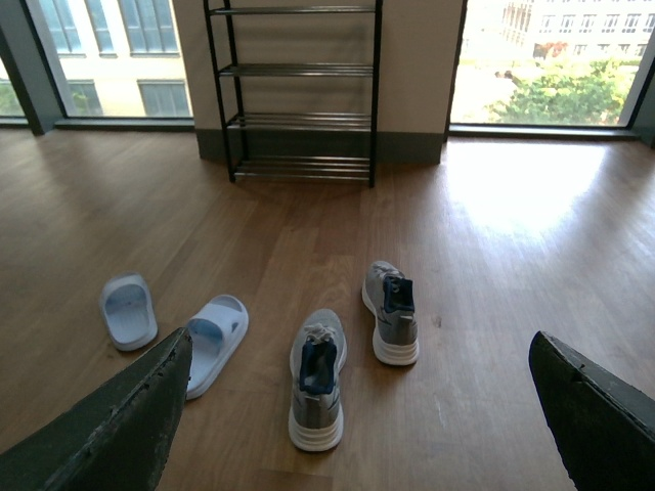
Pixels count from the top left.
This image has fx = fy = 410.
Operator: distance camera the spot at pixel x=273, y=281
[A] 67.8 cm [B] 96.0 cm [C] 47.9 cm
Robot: [B]
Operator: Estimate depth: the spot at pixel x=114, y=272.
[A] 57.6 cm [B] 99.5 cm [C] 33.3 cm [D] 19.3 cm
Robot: [B]
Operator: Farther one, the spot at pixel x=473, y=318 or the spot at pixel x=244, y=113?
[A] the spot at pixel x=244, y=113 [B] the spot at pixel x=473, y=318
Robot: [A]
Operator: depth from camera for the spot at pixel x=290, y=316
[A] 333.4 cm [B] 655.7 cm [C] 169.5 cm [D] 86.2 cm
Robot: [D]
